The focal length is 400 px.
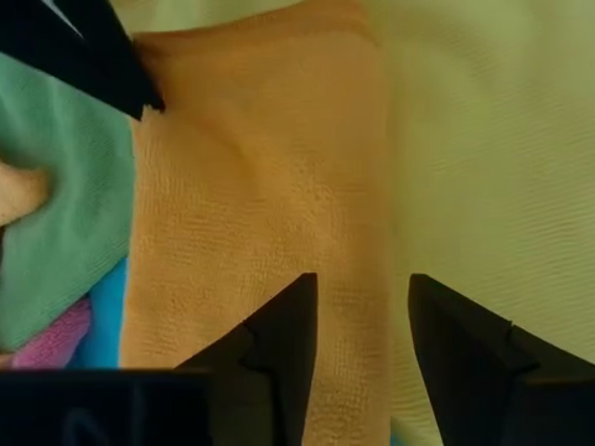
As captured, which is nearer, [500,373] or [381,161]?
[500,373]

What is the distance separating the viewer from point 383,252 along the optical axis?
12.9 cm

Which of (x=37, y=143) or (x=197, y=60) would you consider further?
(x=37, y=143)

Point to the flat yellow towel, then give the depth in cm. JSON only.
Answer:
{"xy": [529, 186], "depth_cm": 13.2}

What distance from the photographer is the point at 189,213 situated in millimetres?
137

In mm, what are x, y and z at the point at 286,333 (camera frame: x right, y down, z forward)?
(-2, 20, 71)

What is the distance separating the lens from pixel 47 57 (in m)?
0.116

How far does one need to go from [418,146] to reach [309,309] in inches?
3.39

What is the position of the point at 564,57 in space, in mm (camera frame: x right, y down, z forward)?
(88, -55, 124)

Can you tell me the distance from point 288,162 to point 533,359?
0.091 metres

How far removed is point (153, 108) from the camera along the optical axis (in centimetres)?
13.9

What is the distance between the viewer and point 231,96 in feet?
0.444

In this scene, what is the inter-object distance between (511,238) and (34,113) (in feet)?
0.830

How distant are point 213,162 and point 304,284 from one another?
0.062 m

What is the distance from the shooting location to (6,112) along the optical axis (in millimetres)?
245

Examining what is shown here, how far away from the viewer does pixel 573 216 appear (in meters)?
0.127

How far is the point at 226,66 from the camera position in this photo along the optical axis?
13.4cm

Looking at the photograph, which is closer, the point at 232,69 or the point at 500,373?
the point at 500,373
